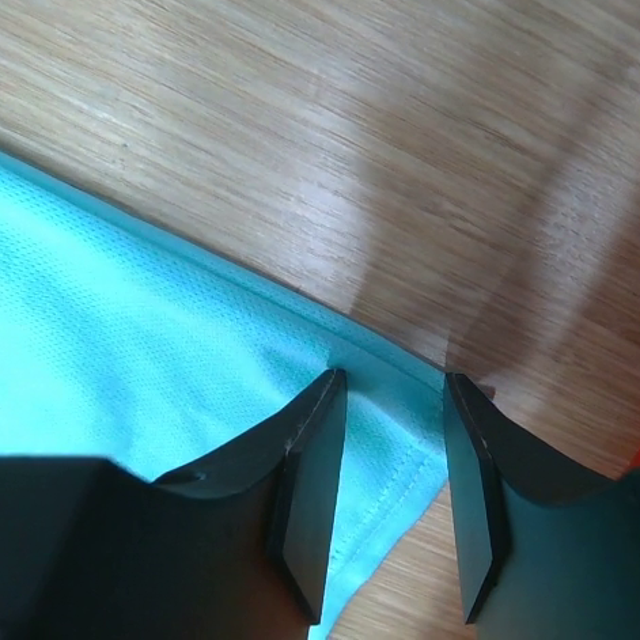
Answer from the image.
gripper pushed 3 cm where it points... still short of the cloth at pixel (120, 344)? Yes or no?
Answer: No
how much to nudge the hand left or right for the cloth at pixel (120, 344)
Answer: Left by 82 mm
